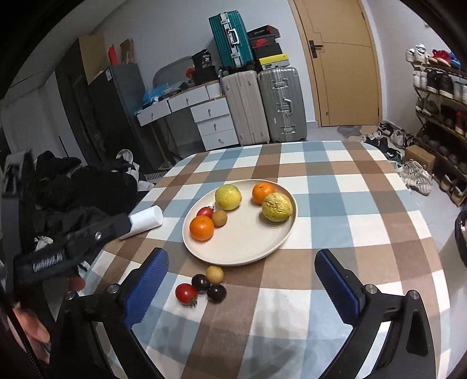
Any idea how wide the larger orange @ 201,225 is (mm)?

41 millimeters

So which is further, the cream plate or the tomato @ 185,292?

the cream plate

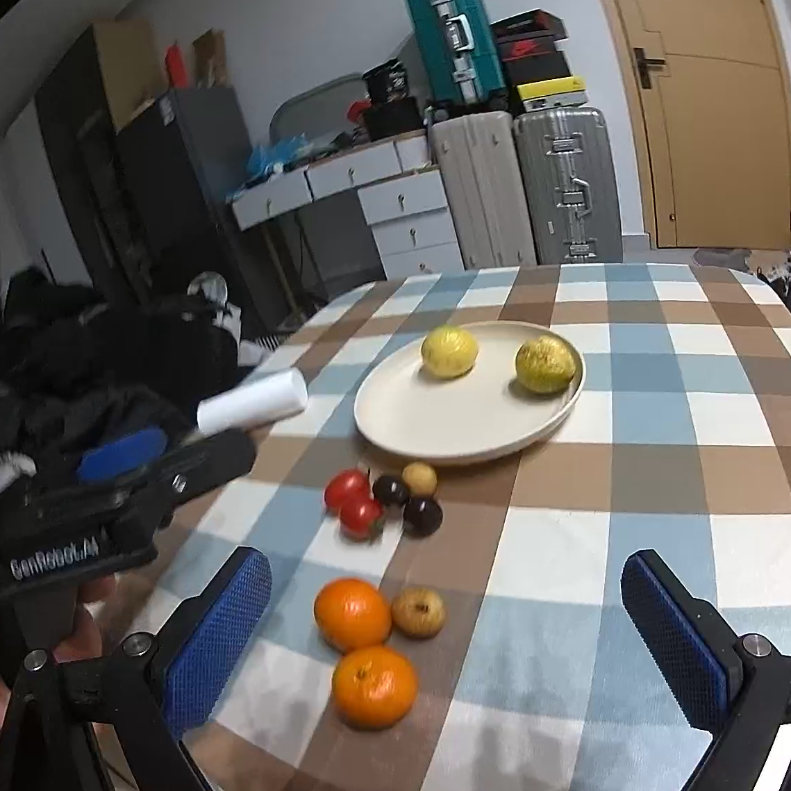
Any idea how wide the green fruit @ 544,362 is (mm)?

48 millimeters

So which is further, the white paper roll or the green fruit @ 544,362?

the white paper roll

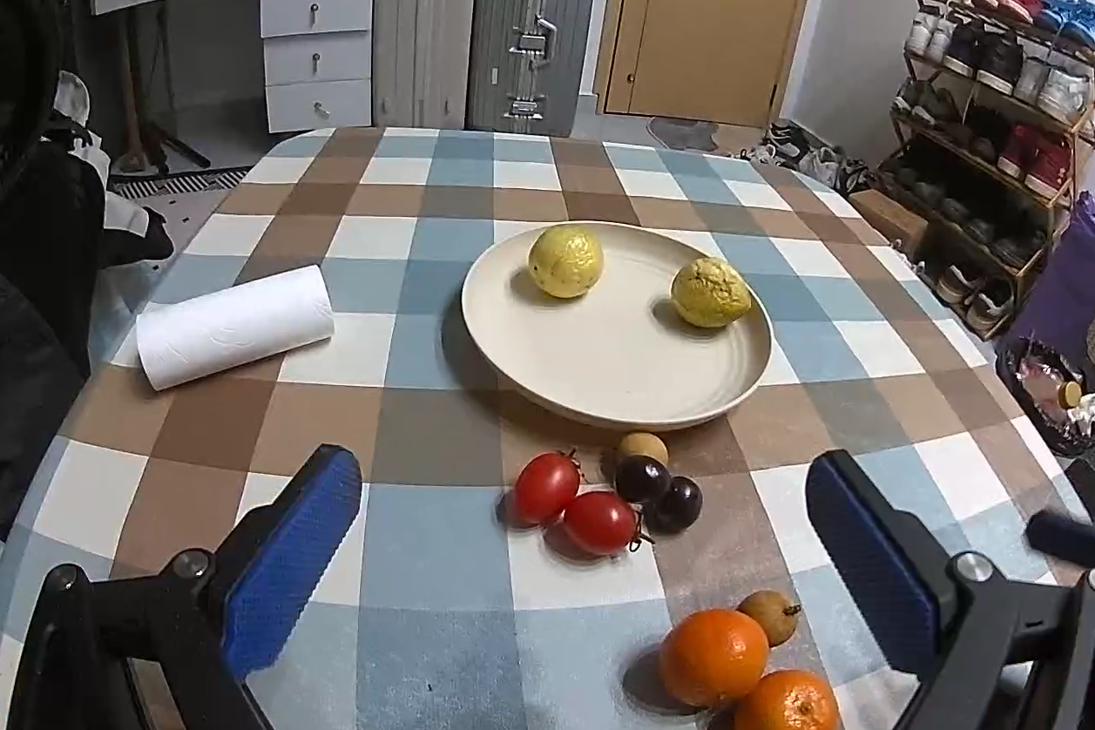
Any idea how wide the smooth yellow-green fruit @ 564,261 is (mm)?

49 millimeters

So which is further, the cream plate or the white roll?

the cream plate

